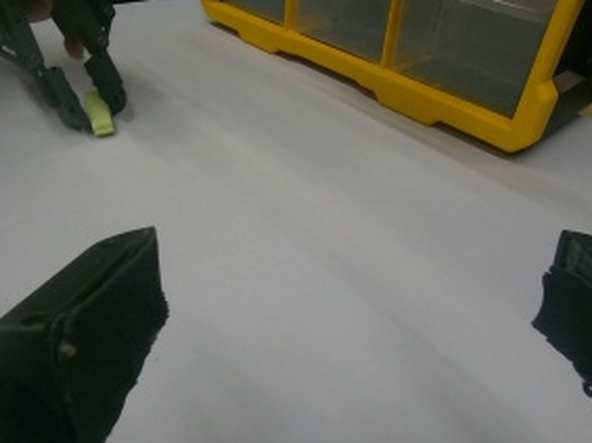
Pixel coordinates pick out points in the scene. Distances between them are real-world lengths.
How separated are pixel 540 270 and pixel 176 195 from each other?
8.05 inches

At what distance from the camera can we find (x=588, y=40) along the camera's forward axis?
298 mm

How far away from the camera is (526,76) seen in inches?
11.46

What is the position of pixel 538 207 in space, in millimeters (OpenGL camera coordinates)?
(150, 8, -275)

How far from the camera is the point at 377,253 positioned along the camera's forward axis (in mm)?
237

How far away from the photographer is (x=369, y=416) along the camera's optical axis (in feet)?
0.550

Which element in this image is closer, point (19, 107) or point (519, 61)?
point (519, 61)

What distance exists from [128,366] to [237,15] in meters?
0.465

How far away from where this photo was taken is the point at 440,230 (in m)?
0.254

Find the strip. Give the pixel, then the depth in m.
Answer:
(99,113), 0.314 m

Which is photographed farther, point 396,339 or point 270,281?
point 270,281

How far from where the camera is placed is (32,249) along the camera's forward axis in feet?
0.747

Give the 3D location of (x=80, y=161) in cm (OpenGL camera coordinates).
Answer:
(-13.6, 3.8, -29.0)

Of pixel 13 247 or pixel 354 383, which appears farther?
pixel 13 247

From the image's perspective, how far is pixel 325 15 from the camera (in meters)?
0.404

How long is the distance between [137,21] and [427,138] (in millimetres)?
365

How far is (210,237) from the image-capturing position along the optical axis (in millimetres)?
241

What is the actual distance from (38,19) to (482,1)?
0.301 m
